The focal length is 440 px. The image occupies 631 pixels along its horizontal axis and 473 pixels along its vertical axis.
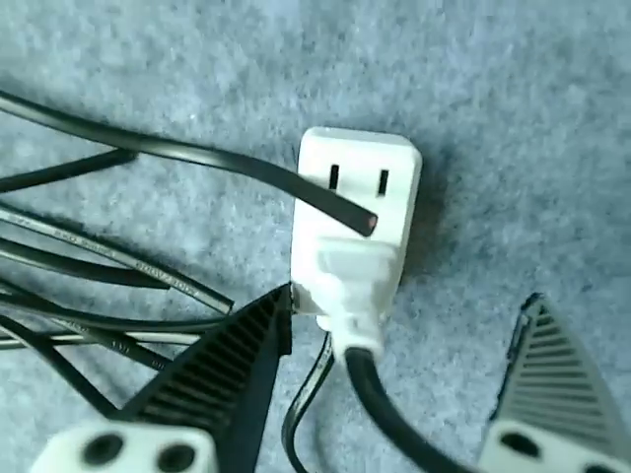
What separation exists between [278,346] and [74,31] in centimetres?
9.8

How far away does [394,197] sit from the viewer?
108 millimetres

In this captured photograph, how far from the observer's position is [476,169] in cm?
12.1

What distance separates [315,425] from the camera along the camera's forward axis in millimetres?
163

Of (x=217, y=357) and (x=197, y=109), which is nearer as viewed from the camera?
(x=217, y=357)

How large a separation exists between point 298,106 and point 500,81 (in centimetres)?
5.1

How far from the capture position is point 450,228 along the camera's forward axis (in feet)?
0.42

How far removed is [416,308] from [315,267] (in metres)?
0.04

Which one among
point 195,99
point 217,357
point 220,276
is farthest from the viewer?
point 220,276

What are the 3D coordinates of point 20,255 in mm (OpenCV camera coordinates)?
(-88, 6, 133)

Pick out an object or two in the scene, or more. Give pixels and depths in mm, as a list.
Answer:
- white plug (345,281): 108 mm

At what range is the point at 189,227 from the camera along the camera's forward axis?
0.444 ft

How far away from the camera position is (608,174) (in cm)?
11.9

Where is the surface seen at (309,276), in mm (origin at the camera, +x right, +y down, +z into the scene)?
(-2, 10, 114)

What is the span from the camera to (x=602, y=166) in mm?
118

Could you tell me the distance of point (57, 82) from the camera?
12.1 centimetres

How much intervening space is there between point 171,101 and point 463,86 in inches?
3.03

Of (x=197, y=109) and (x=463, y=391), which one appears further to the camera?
(x=463, y=391)
